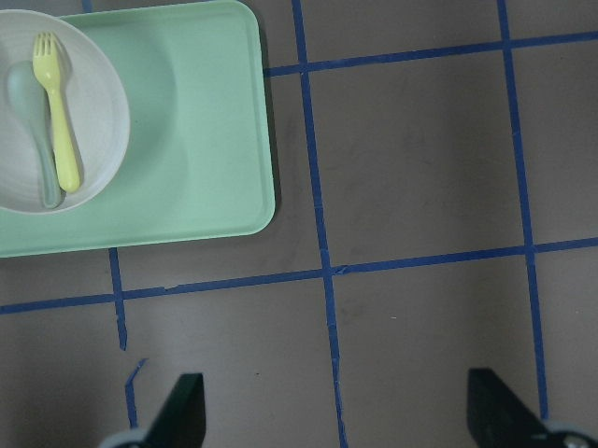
Point (537,429) vs point (108,340), which is nearer the lens?
point (537,429)

